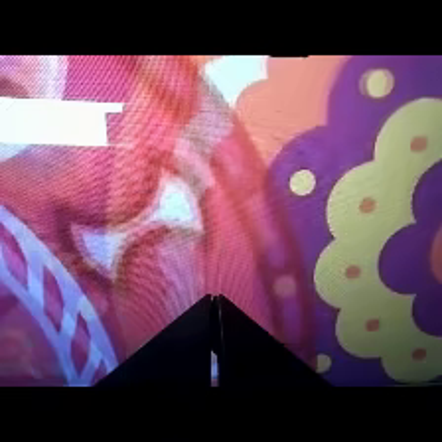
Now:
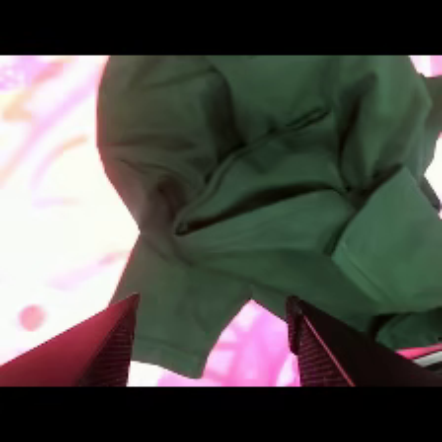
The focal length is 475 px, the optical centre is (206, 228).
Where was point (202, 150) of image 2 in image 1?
out of view
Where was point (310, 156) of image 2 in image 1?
out of view
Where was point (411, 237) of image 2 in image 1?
out of view
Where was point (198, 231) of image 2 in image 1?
out of view
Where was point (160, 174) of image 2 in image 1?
out of view
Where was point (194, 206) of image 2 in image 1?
out of view
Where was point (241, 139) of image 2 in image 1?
out of view
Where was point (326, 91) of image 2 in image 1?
out of view
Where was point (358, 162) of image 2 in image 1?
out of view
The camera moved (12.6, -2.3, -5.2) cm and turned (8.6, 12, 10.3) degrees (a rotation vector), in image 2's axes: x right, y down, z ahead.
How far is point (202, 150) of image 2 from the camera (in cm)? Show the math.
In image 1: out of view, so can't triangulate
Depth ≈ 37.6 cm
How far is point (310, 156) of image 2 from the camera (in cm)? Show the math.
In image 1: out of view, so can't triangulate
Depth ≈ 40.3 cm
